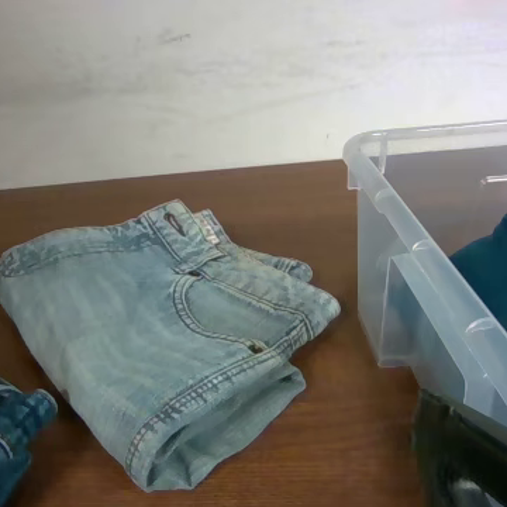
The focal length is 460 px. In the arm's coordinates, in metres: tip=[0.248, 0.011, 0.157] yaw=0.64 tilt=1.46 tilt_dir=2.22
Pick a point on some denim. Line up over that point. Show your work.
Denim: pixel (165, 317)
Going straight down, the gripper lands: below the image
Offset right in the image ~ -0.033 m
Offset up in the image ~ 0.193 m
Image right, in the arm's axes = (cos(yaw), sin(yaw)) = (cos(0.64), sin(0.64)) = (0.802, 0.597)
Image up, in the arm's axes = (-sin(yaw), cos(yaw)) = (-0.597, 0.802)
Move = offset right * image right + offset up * image up = -0.033 * (0.802, 0.597) + 0.193 * (-0.597, 0.802) = (-0.142, 0.135) m
New position = tip + move = (0.248, 0.011) + (-0.142, 0.135) = (0.106, 0.146) m
Length of the move = sqrt((-0.142)**2 + 0.135**2) = 0.196 m
Lined up to begin with (within 0.02 m)? 0.196 >= 0.02, so no
